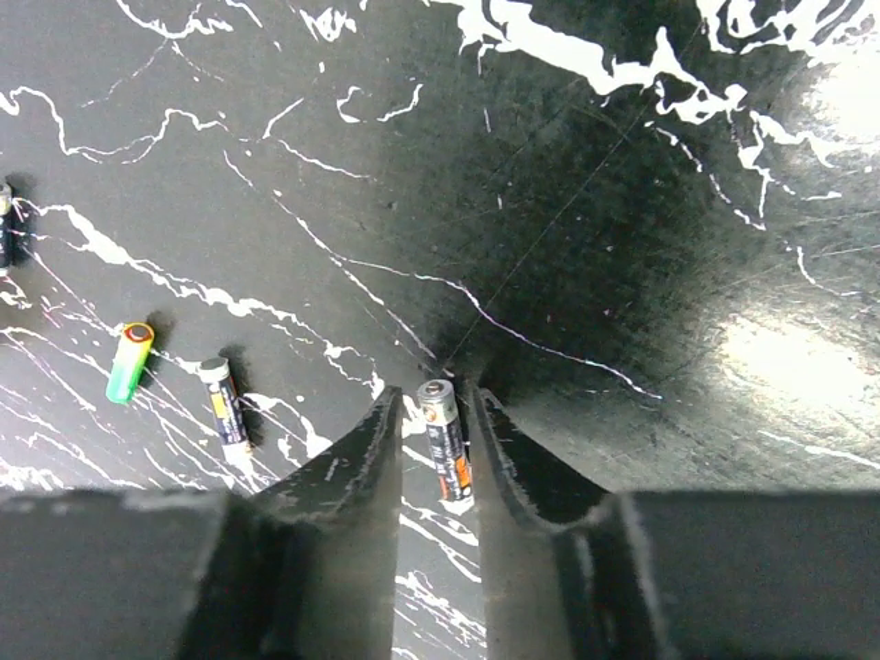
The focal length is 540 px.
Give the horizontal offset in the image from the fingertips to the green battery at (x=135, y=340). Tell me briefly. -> 4.4 inches left, roughly.
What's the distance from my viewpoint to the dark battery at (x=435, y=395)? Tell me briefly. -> Roughly 5.9 inches from the viewpoint.
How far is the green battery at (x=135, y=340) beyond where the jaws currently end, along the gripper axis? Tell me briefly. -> Approx. 1.7 inches.
